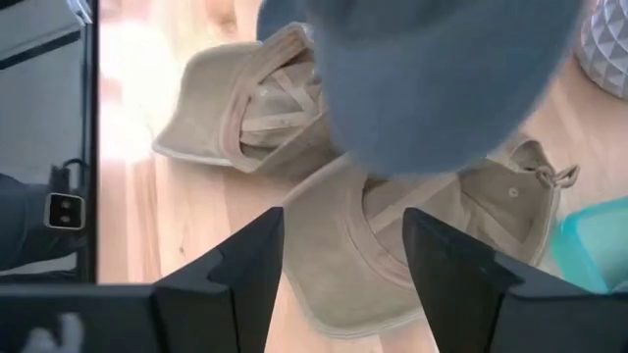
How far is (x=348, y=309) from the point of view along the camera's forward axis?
0.285 metres

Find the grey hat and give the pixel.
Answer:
[442, 79]

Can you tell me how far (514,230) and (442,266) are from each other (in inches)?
9.21

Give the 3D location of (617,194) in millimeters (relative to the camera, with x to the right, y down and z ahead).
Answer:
(272, 17, 280)

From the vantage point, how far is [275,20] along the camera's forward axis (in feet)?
1.237

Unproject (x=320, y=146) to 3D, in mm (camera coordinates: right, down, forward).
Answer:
(8, -26, 286)

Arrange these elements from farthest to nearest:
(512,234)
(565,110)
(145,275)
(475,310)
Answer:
1. (145,275)
2. (565,110)
3. (512,234)
4. (475,310)

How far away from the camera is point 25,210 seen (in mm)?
372

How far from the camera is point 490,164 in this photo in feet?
0.897

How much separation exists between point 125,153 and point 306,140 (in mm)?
299

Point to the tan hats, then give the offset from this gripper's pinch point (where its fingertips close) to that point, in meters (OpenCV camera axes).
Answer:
[393, 244], offset (0.067, 0.047, 0.193)

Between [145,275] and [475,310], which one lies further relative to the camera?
[145,275]

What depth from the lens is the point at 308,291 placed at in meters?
0.306

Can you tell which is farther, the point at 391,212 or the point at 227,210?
the point at 227,210

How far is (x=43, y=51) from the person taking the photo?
0.537 m

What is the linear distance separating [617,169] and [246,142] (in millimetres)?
363

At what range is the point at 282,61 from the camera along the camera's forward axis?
14.77 inches

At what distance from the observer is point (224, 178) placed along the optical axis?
0.385 meters

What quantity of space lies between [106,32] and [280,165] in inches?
17.29
